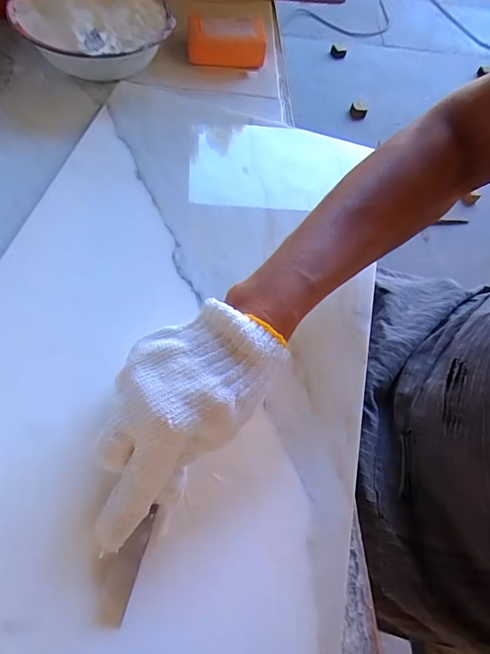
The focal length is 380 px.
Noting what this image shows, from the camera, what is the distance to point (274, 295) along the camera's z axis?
0.231m

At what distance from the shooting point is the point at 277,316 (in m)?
0.226

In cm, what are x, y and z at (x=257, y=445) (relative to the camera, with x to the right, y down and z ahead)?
(0.8, 8.2, 25.6)

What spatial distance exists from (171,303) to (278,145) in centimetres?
21.7

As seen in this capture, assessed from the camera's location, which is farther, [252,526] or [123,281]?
[123,281]

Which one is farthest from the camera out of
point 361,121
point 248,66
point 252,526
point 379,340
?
point 361,121

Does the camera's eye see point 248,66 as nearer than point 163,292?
No

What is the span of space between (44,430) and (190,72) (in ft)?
1.486

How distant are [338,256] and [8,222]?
288 mm

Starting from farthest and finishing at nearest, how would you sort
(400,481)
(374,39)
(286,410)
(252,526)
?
(374,39), (400,481), (286,410), (252,526)

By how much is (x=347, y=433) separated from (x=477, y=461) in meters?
0.092

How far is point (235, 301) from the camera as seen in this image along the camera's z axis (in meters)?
0.236

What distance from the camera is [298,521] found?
239 mm

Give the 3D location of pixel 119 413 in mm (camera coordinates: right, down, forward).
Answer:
(-71, 49, 207)

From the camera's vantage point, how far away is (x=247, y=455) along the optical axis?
9.91 inches

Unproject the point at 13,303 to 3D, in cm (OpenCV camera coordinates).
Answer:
(-18.4, -1.8, 29.1)

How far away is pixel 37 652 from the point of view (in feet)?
0.620

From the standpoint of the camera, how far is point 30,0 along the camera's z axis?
40.4 cm

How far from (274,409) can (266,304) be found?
0.280 ft

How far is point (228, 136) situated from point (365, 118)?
5.048ft

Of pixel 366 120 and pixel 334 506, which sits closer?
pixel 334 506

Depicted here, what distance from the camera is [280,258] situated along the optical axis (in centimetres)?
24.6

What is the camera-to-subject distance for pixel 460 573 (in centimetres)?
28.1
